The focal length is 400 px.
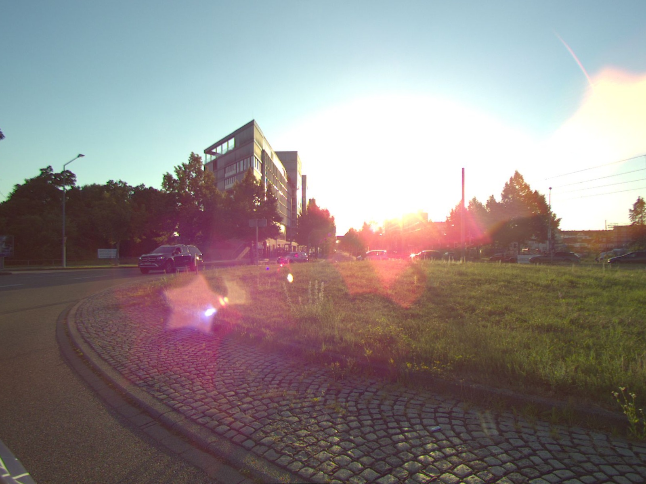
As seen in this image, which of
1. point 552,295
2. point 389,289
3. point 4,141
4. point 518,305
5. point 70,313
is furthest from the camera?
point 4,141

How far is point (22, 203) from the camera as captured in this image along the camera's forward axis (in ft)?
182

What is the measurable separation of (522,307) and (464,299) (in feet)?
4.89

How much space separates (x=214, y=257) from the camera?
73708mm

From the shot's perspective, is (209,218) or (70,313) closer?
(70,313)

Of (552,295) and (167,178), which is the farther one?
(167,178)

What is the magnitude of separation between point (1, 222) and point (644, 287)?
2282 inches

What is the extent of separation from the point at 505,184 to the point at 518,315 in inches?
2821

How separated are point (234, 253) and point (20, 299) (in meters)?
65.8

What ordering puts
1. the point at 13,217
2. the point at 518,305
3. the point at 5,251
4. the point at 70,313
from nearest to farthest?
the point at 518,305
the point at 70,313
the point at 5,251
the point at 13,217

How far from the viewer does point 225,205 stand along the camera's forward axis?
173 feet

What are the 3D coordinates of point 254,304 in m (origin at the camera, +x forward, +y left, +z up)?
(8.52, 1.45, -1.29)

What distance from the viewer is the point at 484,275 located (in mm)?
14774

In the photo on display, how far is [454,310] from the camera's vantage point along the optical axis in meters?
7.54

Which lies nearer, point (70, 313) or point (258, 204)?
point (70, 313)

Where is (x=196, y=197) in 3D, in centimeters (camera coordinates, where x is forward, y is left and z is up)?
(4677, 1484, 505)

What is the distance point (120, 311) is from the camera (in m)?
8.79

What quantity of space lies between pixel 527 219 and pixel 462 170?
116ft

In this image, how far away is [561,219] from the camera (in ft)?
225

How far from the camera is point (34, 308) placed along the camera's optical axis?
32.5 feet

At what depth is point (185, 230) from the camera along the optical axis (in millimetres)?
45449

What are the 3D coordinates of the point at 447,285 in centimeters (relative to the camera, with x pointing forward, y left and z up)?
(1187, -359, -123)

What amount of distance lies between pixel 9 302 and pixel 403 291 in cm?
1114
